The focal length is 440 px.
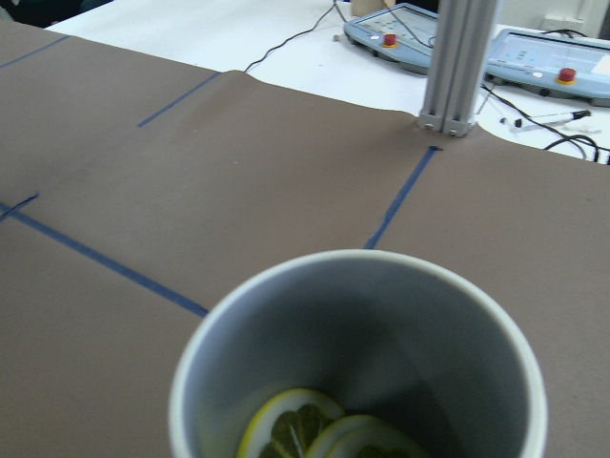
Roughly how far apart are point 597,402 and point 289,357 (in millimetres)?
295

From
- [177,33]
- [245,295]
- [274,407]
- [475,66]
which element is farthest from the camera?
[177,33]

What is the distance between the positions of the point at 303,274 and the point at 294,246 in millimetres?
317

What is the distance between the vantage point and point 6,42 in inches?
36.33

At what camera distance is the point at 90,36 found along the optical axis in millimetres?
1173

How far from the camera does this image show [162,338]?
39.2cm

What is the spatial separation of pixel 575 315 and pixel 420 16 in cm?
90.1

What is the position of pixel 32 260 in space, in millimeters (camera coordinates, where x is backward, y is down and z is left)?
(-467, 35, 290)

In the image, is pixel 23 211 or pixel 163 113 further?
pixel 163 113

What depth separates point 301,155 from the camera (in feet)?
1.90

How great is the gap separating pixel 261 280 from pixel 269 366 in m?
0.04

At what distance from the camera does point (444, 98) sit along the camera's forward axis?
0.55m

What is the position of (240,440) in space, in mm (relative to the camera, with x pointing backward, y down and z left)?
(-151, 73, 22)

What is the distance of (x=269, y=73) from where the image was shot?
971 mm

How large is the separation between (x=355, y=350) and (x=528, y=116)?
768 millimetres

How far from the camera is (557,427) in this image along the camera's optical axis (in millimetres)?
321

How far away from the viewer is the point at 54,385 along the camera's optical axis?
364 millimetres

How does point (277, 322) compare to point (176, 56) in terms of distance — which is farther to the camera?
point (176, 56)

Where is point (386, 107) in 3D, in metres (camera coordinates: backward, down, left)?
(-0.845, -0.230, -0.154)

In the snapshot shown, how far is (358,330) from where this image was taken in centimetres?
16.2

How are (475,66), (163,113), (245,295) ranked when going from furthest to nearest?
(163,113), (475,66), (245,295)

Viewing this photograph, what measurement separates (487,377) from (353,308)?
1.89 inches

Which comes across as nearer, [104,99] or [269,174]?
[269,174]
